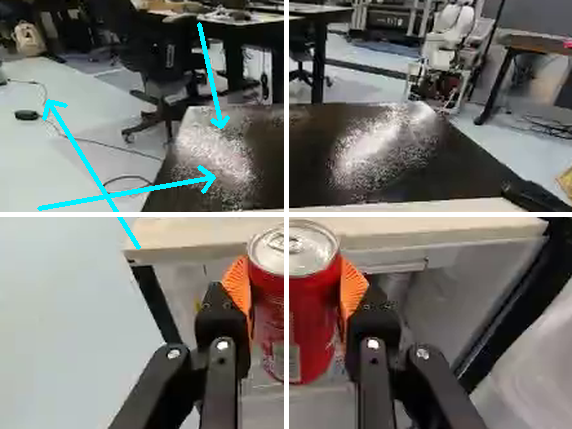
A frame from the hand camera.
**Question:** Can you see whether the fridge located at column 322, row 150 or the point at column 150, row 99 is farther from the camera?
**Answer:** the point at column 150, row 99

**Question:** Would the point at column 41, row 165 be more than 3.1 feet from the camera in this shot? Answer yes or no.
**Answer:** yes

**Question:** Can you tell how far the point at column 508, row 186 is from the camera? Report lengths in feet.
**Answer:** 1.2 feet

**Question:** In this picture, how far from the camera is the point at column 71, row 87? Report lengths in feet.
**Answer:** 10.8 feet

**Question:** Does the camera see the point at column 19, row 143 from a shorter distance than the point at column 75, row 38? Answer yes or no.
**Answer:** yes

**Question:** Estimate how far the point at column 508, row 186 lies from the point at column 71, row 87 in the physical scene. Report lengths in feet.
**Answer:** 13.4 feet

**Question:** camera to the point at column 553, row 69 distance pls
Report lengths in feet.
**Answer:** 8.3 feet

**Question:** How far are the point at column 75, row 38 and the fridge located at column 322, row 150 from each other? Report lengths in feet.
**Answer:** 18.9 feet

